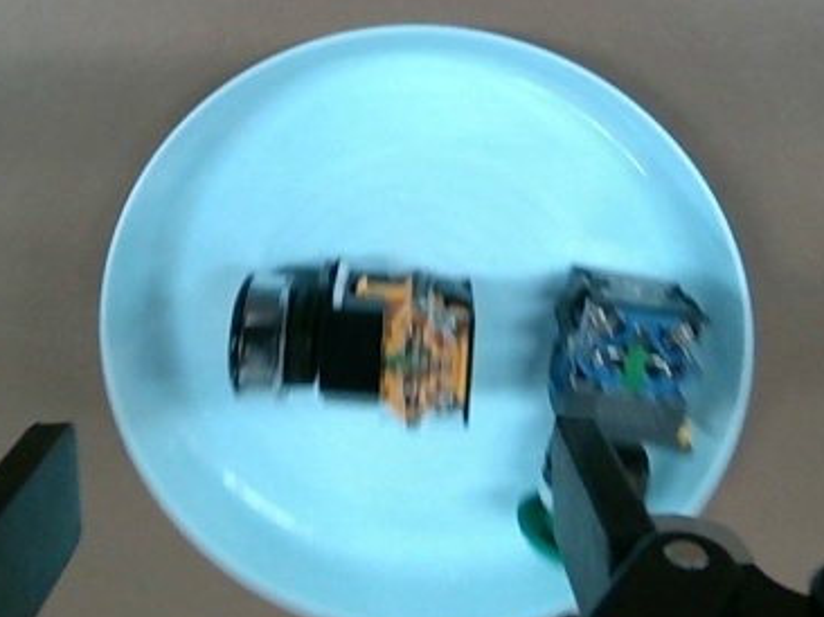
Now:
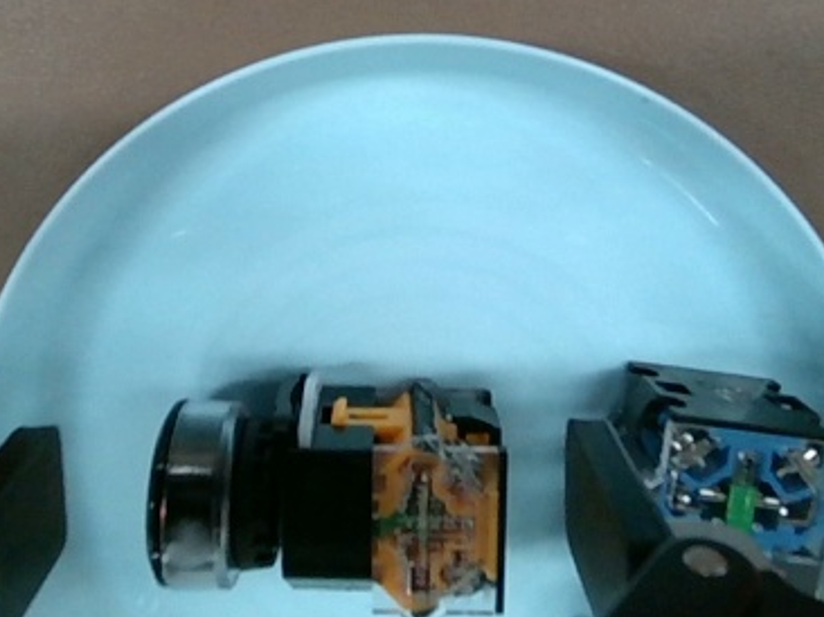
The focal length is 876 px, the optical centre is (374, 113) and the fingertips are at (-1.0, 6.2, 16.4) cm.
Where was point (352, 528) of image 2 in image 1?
[367, 361]
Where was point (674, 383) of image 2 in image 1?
[601, 279]
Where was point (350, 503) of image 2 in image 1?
[366, 346]
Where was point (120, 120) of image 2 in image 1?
[212, 77]
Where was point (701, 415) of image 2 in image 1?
[614, 300]
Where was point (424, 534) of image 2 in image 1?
[416, 368]
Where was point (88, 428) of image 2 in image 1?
[186, 293]
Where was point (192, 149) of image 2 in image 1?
[263, 100]
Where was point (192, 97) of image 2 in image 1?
[265, 65]
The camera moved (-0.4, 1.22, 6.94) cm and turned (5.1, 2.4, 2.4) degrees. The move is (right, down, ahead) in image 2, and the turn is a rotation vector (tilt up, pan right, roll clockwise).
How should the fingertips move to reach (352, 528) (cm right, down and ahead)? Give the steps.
Same point in image 1: (367, 361)
Lens distortion: small
With the camera's turn undone = (367, 361) rotated by (-5.1, -2.4, -2.4) degrees = (342, 449)
Parallax in y = 449 − 528 = -79 px
Pixels from centre = 449 − 113 = 336 px
Depth = (focal length × move down − pixels from centre × move ahead) / parallax = (876 × 1.22 − 336 × 6.94) / (-79) = (1068.72 − 2331.84) / (-79) = -1263.12 / (-79) = 16.0 cm
Right of the camera = (x − centre x) × depth / focal length = (352 − 374) × 16.0 / 876 = -0.4 cm
Down from the camera = (y − centre y) × depth / focal length = (528 − 113) × 16.0 / 876 = 7.6 cm
Offset = (right, down, depth) − fingertips = (-0.4, 7.6, 16.0) − (-1.0, 6.2, 16.4) = (0.6, 1.4, -0.4) cm
Between the fingers? maybe
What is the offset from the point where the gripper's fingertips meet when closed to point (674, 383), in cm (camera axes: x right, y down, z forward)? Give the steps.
Same point in image 1: (601, 279)
Lens distortion: small
With the camera's turn undone = (601, 279) rotated by (-5.1, -2.4, -2.4) degrees = (575, 350)
Parallax in x = 575 − 674 = -99 px
Pixels from centre = 575 − 374 = 201 px
Depth = (focal length × move right − pixels from centre × move ahead) / parallax = (876 × (-0.4) − 201 × 6.94) / (-99) = (-350.4 − 1394.94) / (-99) = -1745.34 / (-99) = 17.6 cm
Right of the camera = (x − centre x) × depth / focal length = (674 − 374) × 17.6 / 876 = 6.0 cm
Down from the camera = (y − centre y) × depth / focal length = (383 − 113) × 17.6 / 876 = 5.4 cm
Offset = (right, down, depth) − fingertips = (6.0, 5.4, 17.6) − (-1.0, 6.2, 16.4) = (7.0, -0.8, 1.2) cm
Between the fingers? no
